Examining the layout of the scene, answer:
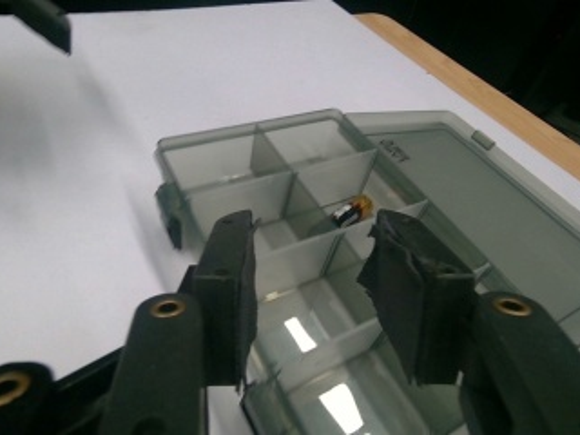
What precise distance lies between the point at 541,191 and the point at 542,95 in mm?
1415

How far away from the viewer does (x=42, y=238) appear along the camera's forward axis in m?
0.219

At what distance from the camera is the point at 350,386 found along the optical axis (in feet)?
0.627

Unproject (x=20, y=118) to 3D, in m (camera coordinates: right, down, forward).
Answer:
(-0.198, -0.073, 0.283)

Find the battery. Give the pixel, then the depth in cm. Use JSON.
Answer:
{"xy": [352, 211], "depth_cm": 25.5}

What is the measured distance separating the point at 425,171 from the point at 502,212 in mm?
64

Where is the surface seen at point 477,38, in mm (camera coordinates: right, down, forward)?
(640, -611, 1353)

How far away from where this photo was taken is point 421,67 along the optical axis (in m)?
0.443

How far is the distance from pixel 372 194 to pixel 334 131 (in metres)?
0.055

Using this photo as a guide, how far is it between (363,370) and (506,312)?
147 millimetres

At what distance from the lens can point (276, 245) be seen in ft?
0.794

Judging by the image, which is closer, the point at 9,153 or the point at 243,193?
the point at 243,193

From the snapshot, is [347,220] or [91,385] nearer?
[91,385]

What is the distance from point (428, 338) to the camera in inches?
2.77

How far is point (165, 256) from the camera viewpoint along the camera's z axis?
0.225m

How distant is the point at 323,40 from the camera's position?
451 mm

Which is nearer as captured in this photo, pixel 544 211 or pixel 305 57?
pixel 544 211

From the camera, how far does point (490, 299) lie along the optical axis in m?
0.067
